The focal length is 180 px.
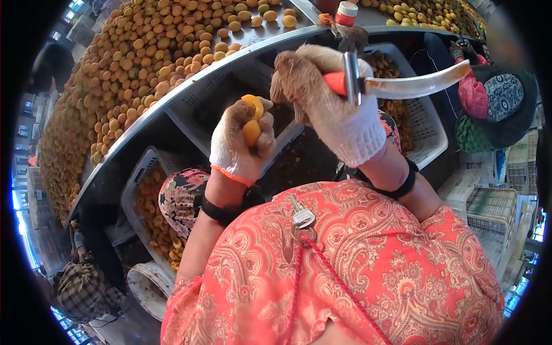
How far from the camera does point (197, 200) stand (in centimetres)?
24.5

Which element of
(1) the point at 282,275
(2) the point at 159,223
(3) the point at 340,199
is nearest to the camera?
(1) the point at 282,275

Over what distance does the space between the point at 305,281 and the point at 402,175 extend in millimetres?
152

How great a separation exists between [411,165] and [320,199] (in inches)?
4.86

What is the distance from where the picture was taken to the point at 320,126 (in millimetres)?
131

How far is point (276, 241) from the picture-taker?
7.01 inches

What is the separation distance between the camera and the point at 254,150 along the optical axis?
10.11 inches

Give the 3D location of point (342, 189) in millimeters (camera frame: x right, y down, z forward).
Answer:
(75, 25, 209)

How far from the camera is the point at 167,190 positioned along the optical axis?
32.4 cm

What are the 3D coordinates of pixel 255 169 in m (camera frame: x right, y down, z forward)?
(-0.039, 0.000, 0.263)

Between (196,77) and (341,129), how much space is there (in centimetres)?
40.0

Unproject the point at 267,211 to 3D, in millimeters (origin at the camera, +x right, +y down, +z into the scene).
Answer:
(-18, 53, 222)

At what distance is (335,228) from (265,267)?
0.082 meters

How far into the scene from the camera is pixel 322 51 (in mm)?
112

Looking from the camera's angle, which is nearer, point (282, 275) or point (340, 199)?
point (282, 275)

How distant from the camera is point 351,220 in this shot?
0.548 feet

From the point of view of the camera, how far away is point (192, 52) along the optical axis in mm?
414

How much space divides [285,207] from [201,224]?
0.438 ft

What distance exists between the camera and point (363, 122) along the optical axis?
12.3 centimetres

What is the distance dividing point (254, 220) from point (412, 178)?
207mm

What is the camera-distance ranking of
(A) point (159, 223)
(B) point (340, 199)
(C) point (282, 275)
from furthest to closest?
(A) point (159, 223) → (B) point (340, 199) → (C) point (282, 275)

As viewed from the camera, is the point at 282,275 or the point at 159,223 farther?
the point at 159,223
